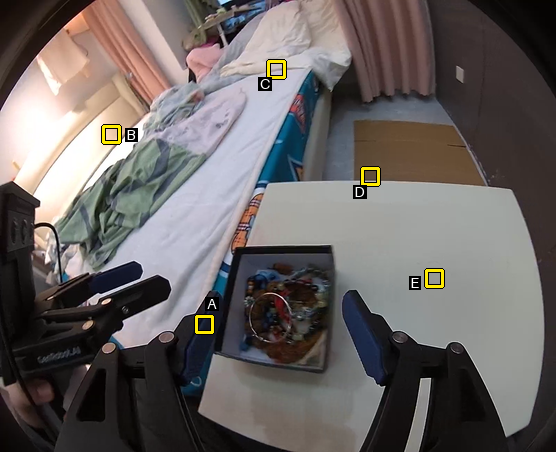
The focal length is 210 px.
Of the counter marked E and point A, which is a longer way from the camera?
counter marked E

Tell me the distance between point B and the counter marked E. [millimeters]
2484

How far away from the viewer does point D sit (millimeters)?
877

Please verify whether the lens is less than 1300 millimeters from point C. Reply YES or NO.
YES

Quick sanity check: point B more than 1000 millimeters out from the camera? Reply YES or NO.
YES

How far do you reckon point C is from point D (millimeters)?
707

